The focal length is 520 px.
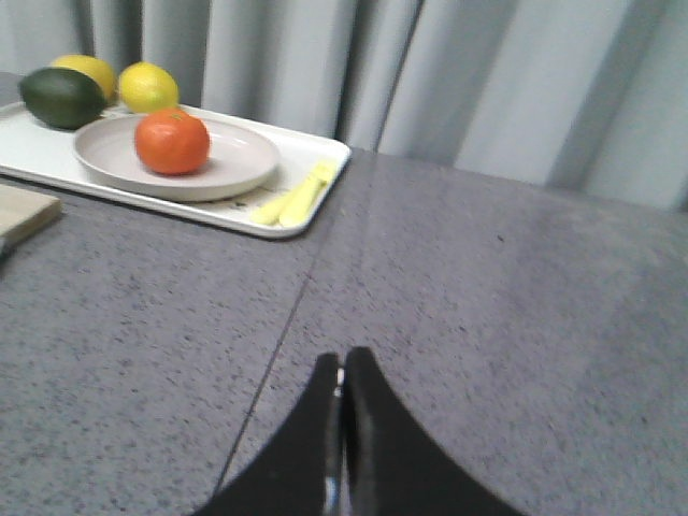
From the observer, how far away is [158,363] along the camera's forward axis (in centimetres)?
30.5

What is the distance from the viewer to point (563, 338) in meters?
0.385

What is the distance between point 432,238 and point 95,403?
0.322m

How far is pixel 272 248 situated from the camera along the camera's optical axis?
440mm

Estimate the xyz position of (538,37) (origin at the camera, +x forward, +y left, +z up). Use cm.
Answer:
(59.6, -21.4, 23.6)

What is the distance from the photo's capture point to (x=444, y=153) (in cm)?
69.0

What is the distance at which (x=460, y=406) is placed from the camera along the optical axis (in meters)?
0.308

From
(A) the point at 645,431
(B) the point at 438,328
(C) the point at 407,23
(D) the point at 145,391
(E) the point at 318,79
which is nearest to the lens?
(D) the point at 145,391

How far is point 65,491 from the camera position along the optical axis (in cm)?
23.1

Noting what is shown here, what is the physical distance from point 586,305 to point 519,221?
6.11 inches

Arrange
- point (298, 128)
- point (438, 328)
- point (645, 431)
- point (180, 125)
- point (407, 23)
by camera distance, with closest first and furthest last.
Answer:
point (645, 431) → point (438, 328) → point (180, 125) → point (407, 23) → point (298, 128)

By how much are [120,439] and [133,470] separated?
20mm

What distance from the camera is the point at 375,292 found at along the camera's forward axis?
0.402 meters

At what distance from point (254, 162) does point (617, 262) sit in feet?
1.256

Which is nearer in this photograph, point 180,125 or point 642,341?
point 642,341

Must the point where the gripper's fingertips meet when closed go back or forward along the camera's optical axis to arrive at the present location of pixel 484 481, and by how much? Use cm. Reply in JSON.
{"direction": "forward", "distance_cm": 14.8}

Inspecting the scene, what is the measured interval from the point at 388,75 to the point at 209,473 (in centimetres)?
51.1

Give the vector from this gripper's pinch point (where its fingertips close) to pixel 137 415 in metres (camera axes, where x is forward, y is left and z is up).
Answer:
(0.155, 0.109, -0.055)

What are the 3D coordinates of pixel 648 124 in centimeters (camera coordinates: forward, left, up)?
(62.4, -35.4, 14.4)

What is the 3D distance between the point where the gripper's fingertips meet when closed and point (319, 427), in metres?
0.036

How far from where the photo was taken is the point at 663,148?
24.78 inches

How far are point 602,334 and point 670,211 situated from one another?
1.149ft

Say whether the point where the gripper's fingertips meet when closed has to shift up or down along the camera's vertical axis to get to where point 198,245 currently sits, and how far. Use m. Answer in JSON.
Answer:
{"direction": "up", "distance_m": 0.033}

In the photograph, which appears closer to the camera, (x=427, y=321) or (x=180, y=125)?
(x=427, y=321)

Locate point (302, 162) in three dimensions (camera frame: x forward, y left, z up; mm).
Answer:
(631, 54, 101)

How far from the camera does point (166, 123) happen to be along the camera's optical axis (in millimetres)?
507

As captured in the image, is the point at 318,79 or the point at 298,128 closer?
the point at 318,79
